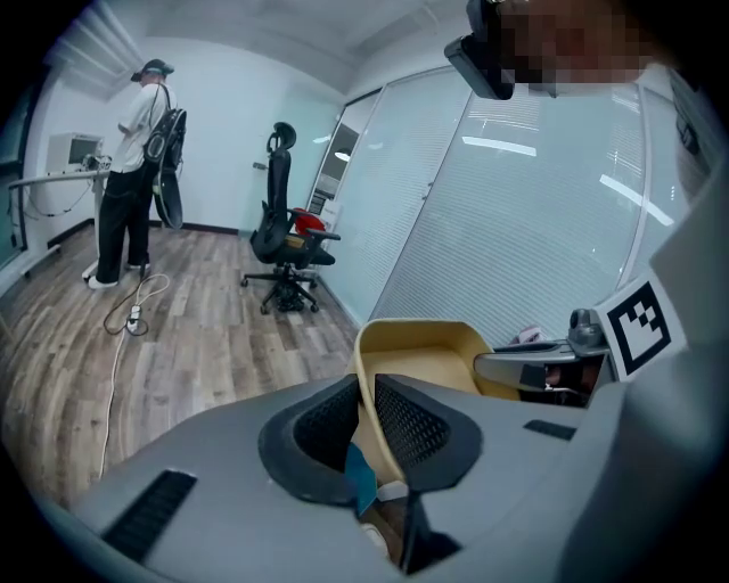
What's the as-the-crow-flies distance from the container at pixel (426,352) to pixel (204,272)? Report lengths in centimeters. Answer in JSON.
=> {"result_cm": 178.3}
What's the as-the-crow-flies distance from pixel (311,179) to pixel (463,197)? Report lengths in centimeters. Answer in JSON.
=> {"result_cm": 228.2}
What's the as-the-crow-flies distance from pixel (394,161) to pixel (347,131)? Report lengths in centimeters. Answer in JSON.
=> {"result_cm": 172.4}
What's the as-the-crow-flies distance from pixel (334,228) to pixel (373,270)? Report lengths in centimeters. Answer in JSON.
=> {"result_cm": 75.6}
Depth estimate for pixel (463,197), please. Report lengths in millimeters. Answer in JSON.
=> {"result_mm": 794}
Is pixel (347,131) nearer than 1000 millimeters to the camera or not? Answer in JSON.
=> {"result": false}
